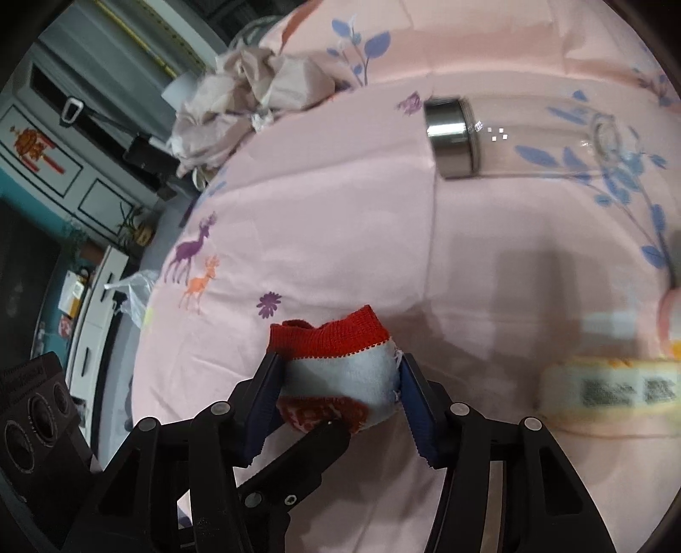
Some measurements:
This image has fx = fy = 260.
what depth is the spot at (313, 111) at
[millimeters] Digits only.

345

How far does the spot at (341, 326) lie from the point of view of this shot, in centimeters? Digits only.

11.1

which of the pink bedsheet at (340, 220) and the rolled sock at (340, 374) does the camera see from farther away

pink bedsheet

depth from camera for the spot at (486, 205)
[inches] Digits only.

6.4

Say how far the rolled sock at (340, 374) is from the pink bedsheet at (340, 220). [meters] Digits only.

0.148

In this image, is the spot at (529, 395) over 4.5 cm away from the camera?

Yes

